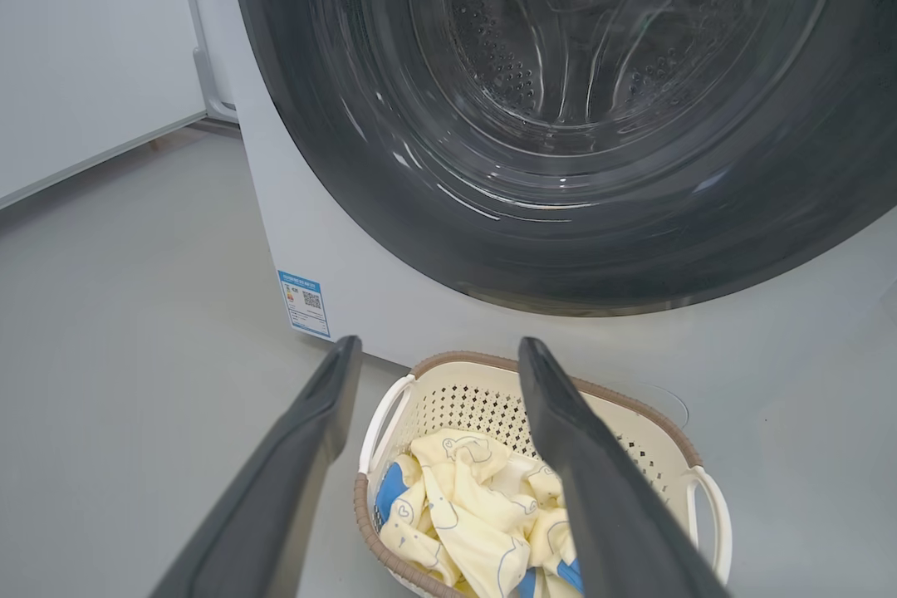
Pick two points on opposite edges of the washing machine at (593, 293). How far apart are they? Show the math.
Actual size: about 61.1 cm
Opposite edges: (282, 293), (882, 293)
Size in pixels = 882 - 282 = 600 px
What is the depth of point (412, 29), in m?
0.341
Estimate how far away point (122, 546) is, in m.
0.413
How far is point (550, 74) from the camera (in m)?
0.354
